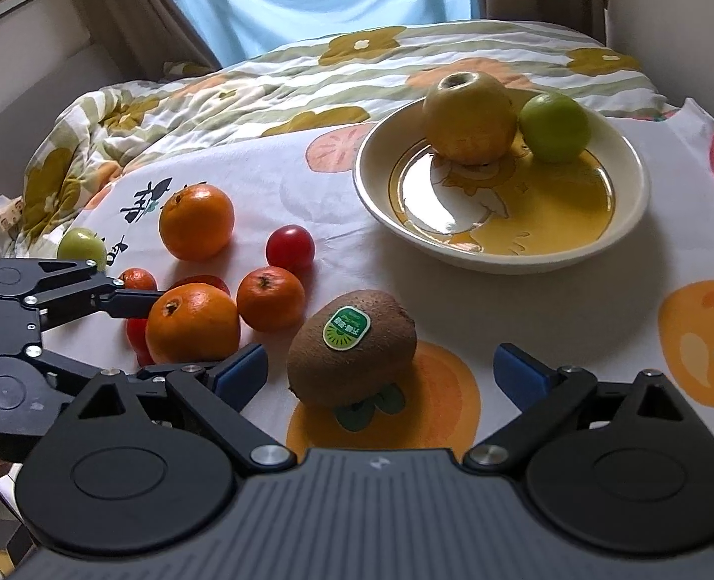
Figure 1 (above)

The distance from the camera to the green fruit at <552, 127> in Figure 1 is 8 inches.
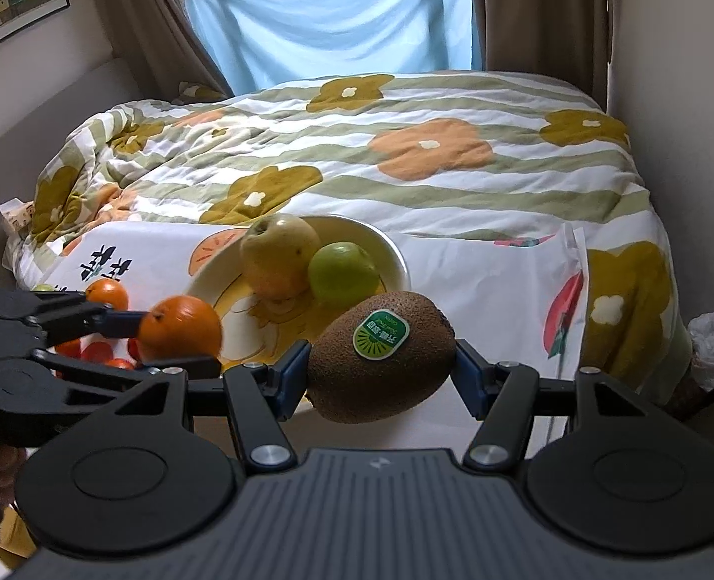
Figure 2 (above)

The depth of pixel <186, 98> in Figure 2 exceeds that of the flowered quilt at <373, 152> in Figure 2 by 29 inches.
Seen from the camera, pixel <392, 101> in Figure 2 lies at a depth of 39 inches.
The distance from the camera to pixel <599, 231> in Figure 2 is 21 inches.
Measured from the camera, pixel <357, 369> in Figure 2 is 5 inches away.
